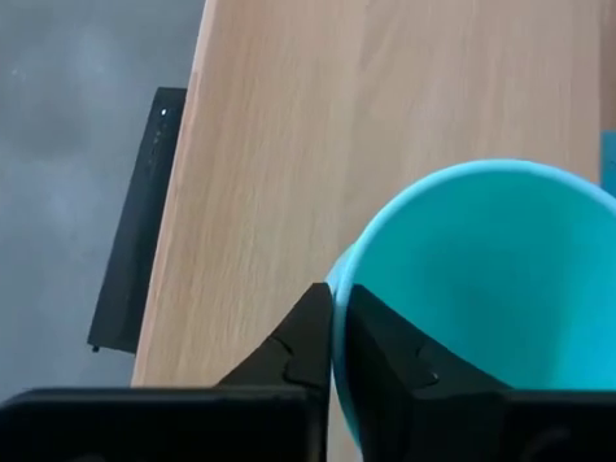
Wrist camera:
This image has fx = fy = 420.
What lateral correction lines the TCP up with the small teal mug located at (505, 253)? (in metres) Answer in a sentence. The lateral move that lines the hand up with the small teal mug located at (505, 253) is 0.050 metres to the right.
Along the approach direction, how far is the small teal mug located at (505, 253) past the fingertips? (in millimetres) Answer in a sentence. Counting only the direction the gripper points, the small teal mug located at (505, 253) is ahead of the jaw tips by 19 millimetres.
